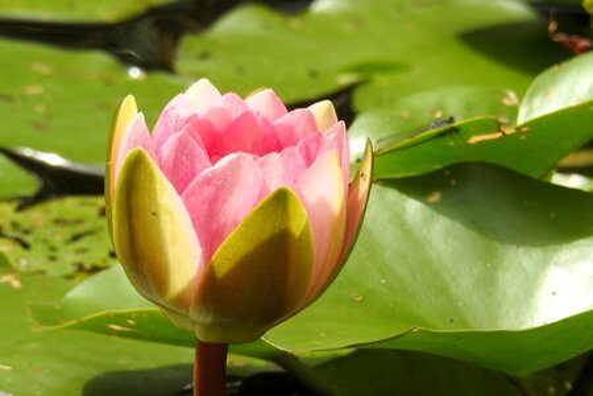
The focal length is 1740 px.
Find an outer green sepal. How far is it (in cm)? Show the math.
Location: (154, 235)
Opposite edges: (131, 152), (182, 326)
Apparent size = √((182 − 131)² + (326 − 152)²) = 181 px
Actual size ≈ 4.8 cm
Depth = focal length × actual size / apparent size = 1740 × 4.8 / 181 = 46.1 cm
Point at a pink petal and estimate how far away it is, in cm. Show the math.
Location: (324, 214)
Opposite edges: (323, 155), (324, 284)
Apparent size = √((324 − 323)² + (284 − 155)²) = 129 px
Actual size ≈ 3.5 cm
Depth = focal length × actual size / apparent size = 1740 × 3.5 / 129 = 47.2 cm
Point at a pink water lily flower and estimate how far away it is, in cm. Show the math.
Location: (232, 206)
Opposite edges: (108, 201), (361, 214)
Apparent size = √((361 − 108)² + (214 − 201)²) = 253 px
Actual size ≈ 6.8 cm
Depth = focal length × actual size / apparent size = 1740 × 6.8 / 253 = 46.8 cm
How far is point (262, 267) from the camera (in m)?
0.460
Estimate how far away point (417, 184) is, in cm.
61.5
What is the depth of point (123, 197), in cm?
46.3
